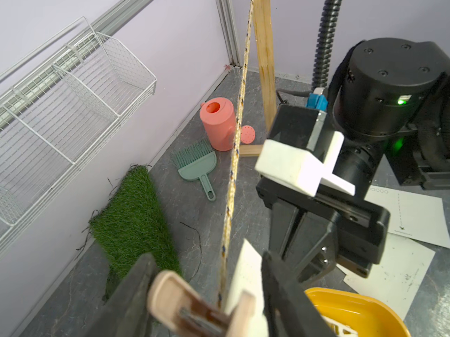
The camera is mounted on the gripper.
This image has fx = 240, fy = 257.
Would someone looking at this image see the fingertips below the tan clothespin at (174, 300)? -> No
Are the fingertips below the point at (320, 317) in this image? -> No
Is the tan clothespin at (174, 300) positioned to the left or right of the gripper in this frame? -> Left!
